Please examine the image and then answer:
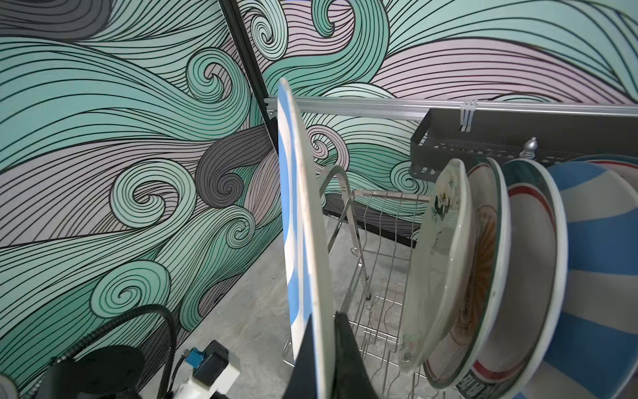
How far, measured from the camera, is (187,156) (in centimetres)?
56.2

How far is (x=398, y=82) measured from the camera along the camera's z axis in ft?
1.48

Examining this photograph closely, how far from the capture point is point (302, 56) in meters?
0.54

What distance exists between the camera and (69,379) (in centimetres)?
20.2

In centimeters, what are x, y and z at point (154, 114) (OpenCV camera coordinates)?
(-38.2, -16.7, 49.0)

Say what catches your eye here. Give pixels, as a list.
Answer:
- racked plates [483, 258]
- striped plate [303, 214]

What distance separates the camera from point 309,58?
0.53 meters

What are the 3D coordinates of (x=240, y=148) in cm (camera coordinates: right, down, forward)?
(-26.3, -13.4, 67.3)

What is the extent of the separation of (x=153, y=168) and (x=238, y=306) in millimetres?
404

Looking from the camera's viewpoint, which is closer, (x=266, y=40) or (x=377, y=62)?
(x=377, y=62)

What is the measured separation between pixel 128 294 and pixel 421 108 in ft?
2.47

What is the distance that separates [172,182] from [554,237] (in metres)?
0.66

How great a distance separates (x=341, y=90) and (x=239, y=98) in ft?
0.98

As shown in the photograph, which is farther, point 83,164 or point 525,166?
point 83,164

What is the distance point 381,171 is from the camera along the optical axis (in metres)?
0.62

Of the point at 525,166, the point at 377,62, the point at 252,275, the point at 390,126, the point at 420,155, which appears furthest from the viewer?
the point at 252,275

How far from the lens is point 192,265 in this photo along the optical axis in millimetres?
634

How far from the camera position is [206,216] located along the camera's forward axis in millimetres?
636
